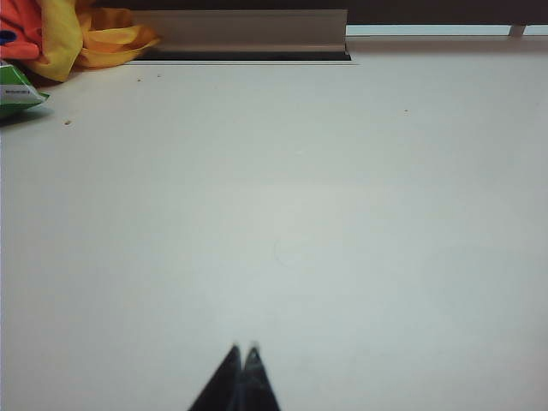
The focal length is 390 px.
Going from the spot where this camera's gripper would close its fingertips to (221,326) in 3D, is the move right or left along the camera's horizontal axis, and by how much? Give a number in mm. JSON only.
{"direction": "left", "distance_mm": 27}

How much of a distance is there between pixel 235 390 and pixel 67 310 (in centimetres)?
21.0

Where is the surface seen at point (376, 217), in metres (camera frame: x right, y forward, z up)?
(0.077, 0.316, -0.009)

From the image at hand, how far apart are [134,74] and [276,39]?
0.833ft

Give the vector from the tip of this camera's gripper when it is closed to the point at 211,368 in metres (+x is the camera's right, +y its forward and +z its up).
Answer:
(-0.029, 0.122, -0.052)

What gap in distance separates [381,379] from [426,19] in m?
0.679

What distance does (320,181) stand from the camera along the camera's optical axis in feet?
1.173

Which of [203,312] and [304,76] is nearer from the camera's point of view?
[203,312]

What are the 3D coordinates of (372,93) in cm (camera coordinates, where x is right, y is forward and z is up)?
(12.0, 51.5, 14.9)

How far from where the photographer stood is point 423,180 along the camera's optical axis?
14.06 inches

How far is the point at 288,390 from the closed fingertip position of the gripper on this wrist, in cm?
12.7

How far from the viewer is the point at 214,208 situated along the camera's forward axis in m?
0.329

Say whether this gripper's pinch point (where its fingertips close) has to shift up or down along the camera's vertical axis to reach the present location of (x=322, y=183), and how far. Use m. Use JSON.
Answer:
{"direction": "up", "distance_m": 0.059}

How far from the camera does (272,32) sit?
2.228ft

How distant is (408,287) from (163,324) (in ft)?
0.522

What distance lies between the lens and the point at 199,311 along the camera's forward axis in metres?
0.247

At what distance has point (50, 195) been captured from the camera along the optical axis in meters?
0.347

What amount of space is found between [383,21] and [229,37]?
10.91 inches

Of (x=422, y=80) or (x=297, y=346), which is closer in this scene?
(x=297, y=346)

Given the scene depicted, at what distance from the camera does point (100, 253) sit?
28.9 cm

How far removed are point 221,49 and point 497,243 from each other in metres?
0.558

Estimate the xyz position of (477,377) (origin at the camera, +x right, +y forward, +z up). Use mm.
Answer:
(106, 210, -92)

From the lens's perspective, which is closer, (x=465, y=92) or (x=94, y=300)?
(x=94, y=300)

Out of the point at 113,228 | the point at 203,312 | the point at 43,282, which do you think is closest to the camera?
the point at 203,312

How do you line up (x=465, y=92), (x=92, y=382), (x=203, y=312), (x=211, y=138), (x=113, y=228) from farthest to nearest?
(x=465, y=92)
(x=211, y=138)
(x=113, y=228)
(x=203, y=312)
(x=92, y=382)

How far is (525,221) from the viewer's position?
310 millimetres

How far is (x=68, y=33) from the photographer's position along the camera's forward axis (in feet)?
1.817
